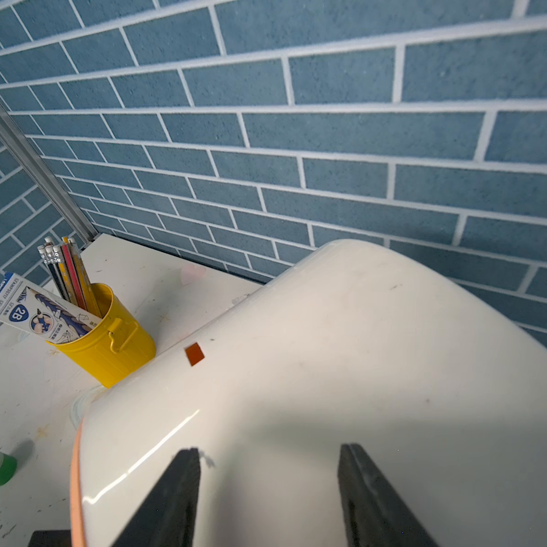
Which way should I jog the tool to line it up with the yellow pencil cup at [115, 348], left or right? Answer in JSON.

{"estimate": "left"}

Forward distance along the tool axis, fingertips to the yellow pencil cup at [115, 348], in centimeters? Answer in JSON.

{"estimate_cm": 25.1}

